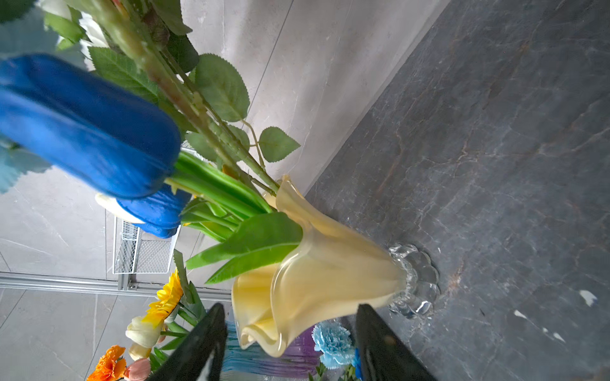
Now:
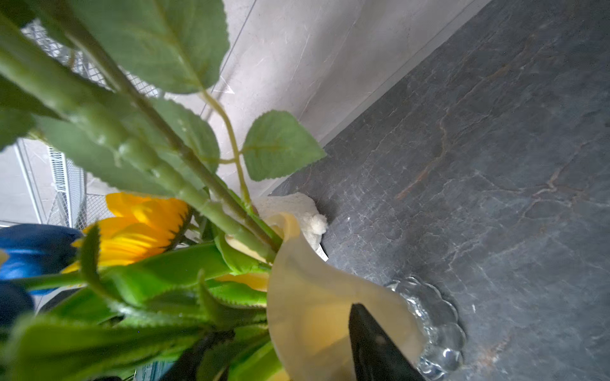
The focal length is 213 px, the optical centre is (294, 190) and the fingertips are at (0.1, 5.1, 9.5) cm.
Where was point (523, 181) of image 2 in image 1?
[449, 154]
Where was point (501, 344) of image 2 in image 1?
[460, 267]
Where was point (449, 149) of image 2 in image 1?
[404, 147]
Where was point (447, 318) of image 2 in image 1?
[423, 263]
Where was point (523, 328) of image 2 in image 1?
[470, 250]
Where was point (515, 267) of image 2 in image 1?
[456, 211]
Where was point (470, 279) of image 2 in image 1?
[433, 230]
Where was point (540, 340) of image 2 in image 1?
[480, 254]
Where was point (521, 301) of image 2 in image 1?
[464, 233]
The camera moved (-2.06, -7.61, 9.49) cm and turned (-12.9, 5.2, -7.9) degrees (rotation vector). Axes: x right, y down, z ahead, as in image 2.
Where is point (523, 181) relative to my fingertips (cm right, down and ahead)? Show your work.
In image 1: (449, 154)
Lens distortion: small
Corrected for the turn = (449, 154) rotated by (12.9, -5.2, 7.9) degrees = (435, 127)
Disparity in x = 435 - 523 = -88 px
Pixels from centre = 435 - 294 = 141 px
Depth = (focal length * move right - pixels from centre * move ahead) / disparity = (213 * (-2.06) - 141 * 9.49) / (-88) = (-438.78 - 1338.09) / (-88) = -1776.87 / (-88) = 20.2 cm
Right of the camera = (x - centre x) * depth / focal length = (523 - 294) * 20.2 / 213 = 21.7 cm
Down from the camera = (y - centre y) * depth / focal length = (181 - 190) * 20.2 / 213 = -0.9 cm
From the fingertips = (right, down, depth) - fingertips = (21.7, -0.9, 20.2) - (0.1, 5.1, 9.5) = (21.6, -6.0, 10.7) cm
Between the fingers? no
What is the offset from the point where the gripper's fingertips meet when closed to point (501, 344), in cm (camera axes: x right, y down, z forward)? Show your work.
In image 1: (460, 267)
Lens distortion: small
Corrected for the turn = (460, 267) rotated by (12.9, -5.2, 7.9) degrees = (415, 231)
Disparity in y = 231 - 344 = -113 px
Pixels from centre = 231 - 190 = 41 px
Depth = (focal length * move down - pixels from centre * move ahead) / disparity = (213 * (-7.61) - 41 * 9.49) / (-113) = (-1620.93 - 389.09) / (-113) = -2010.02 / (-113) = 17.8 cm
Right of the camera ≈ 17.4 cm
Down from the camera ≈ 12.0 cm
From the fingertips = (right, down, depth) - fingertips = (17.4, 12.0, 17.8) - (0.1, 5.1, 9.5) = (17.3, 6.9, 8.3) cm
Between the fingers? no
